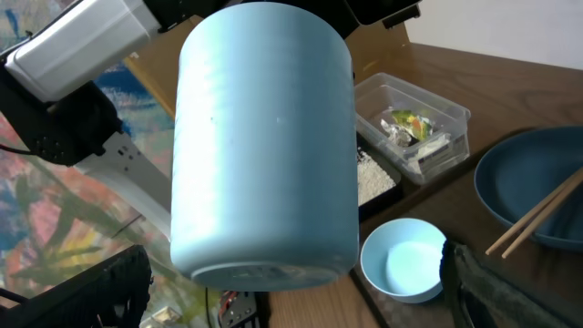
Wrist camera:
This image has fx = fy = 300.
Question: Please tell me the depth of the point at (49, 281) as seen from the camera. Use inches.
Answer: Around 46in.

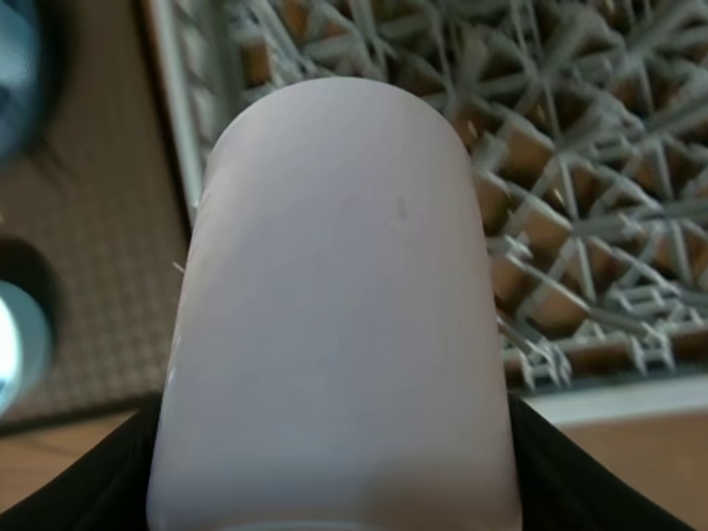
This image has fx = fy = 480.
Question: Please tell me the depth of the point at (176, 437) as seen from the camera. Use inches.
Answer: Around 3in.

